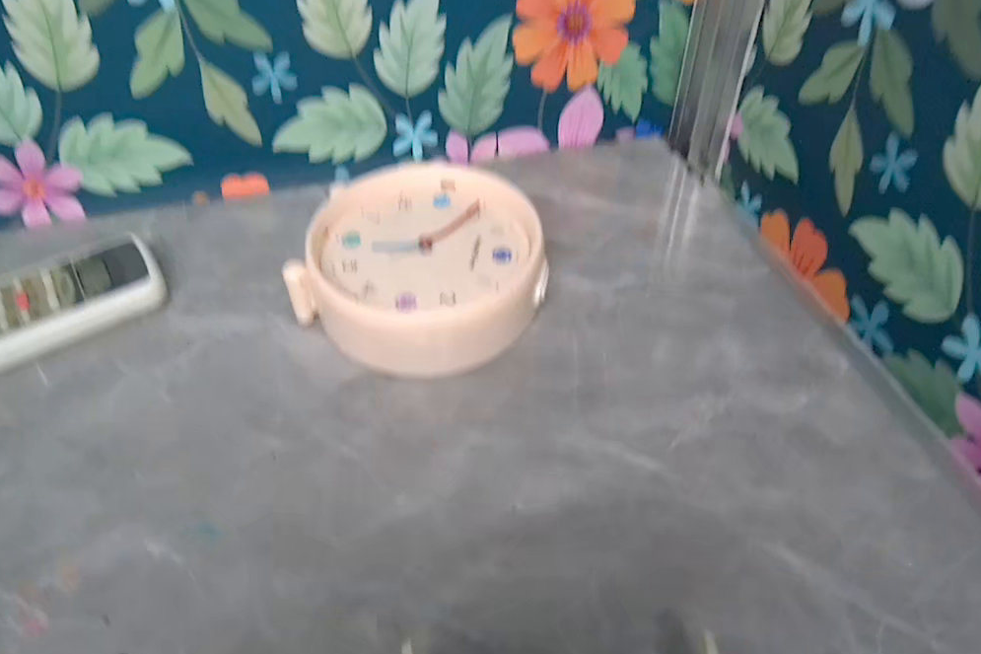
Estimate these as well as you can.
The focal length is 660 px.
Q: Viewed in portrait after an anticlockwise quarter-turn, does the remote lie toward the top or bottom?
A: Bottom.
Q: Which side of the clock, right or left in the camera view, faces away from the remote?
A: Right.
